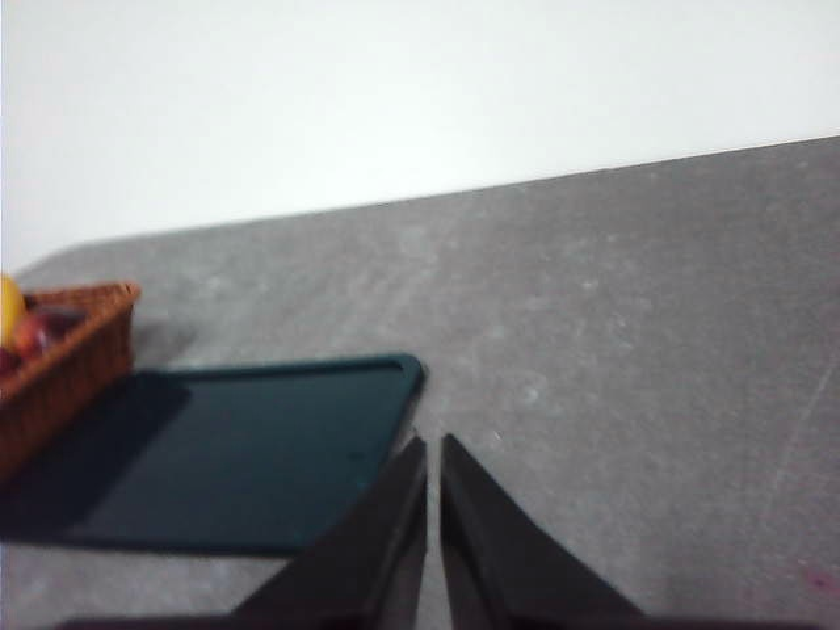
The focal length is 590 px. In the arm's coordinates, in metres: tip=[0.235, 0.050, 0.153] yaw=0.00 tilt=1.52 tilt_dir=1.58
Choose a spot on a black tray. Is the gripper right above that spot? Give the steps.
Black tray: pixel (238, 453)
Going straight down, the gripper lands: below the picture
Gap right in the picture ≈ -0.155 m
Gap up in the picture ≈ 0.201 m
Picture right, in the arm's axes = (cos(yaw), sin(yaw)) = (cos(0.00), sin(0.00)) = (1.000, 0.000)
Picture up, in the arm's axes = (-sin(yaw), cos(yaw)) = (0.000, 1.000)
Move = gap right × picture right + gap up × picture up = -0.155 × (1.000, 0.000) + 0.201 × (0.000, 1.000) = (-0.155, 0.201) m
Goal = tip + move = (0.235, 0.050) + (-0.155, 0.201) = (0.080, 0.251) m
Length of the move = √((-0.155)² + 0.201²) = 0.254 m
Lined up (within 0.02 m)? 0.254 ≥ 0.02, so no
